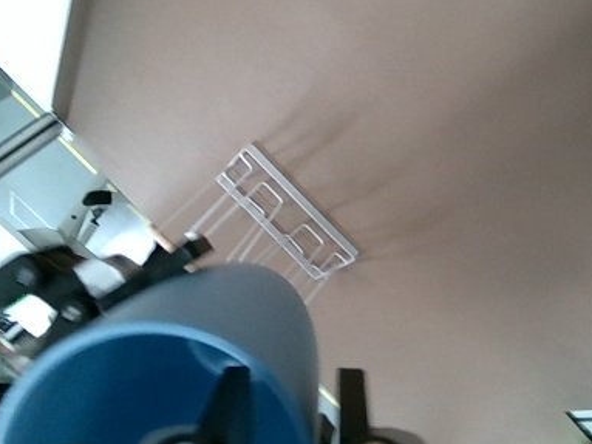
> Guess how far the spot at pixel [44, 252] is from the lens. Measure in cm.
around 36.2 centimeters
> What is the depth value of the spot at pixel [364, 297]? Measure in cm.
around 97.5 centimeters
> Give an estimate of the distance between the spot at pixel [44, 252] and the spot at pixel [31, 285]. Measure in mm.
around 26 millimeters
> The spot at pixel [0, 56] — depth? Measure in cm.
around 117.0 centimeters
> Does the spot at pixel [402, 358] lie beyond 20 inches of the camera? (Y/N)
Y
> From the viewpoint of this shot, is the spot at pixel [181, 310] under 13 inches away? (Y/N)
Y
